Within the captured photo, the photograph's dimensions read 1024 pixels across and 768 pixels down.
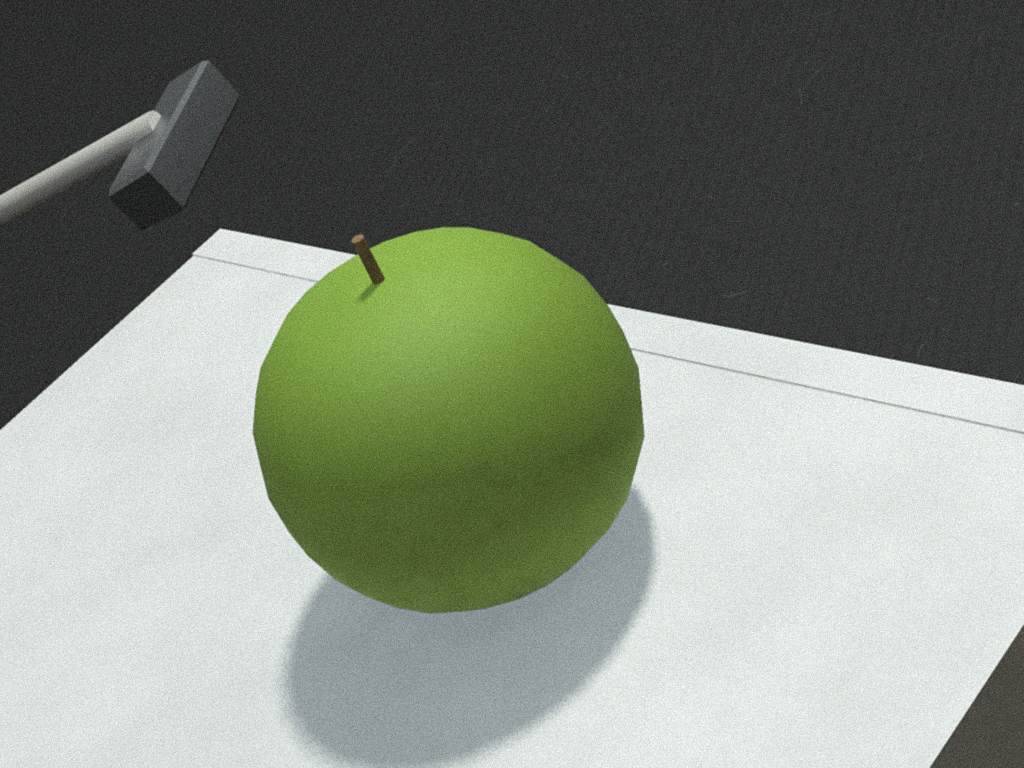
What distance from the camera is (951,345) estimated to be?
36.91 inches

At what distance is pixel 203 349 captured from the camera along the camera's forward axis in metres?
0.500

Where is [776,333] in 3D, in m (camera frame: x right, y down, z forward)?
(0.145, -0.028, 0.998)

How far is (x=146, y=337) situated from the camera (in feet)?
1.694

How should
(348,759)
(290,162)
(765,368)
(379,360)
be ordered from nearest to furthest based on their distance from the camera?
(379,360) < (348,759) < (765,368) < (290,162)

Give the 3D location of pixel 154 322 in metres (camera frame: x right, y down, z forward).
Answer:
(-0.102, -0.018, 0.521)

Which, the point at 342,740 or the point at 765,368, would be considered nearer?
the point at 342,740

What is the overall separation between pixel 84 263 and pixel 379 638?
103.5 cm

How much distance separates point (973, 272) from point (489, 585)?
68.4 centimetres

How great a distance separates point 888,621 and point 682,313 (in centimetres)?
71.3

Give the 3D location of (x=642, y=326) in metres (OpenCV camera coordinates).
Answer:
(0.031, -0.014, 0.433)

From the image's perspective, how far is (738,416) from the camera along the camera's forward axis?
1.299 feet

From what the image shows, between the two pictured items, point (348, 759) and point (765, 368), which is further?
point (765, 368)

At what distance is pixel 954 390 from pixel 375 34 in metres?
1.168

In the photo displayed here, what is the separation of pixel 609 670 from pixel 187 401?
0.573 ft

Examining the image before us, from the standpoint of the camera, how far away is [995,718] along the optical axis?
32.3 cm

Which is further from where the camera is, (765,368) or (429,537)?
(765,368)

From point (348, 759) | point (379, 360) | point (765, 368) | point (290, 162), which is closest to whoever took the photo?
point (379, 360)

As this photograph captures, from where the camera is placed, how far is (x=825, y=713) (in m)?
0.325

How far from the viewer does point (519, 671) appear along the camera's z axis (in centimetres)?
36.1

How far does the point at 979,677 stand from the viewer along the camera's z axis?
1.046ft

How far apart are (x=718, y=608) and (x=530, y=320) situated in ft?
0.223

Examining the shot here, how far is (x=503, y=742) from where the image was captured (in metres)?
0.348
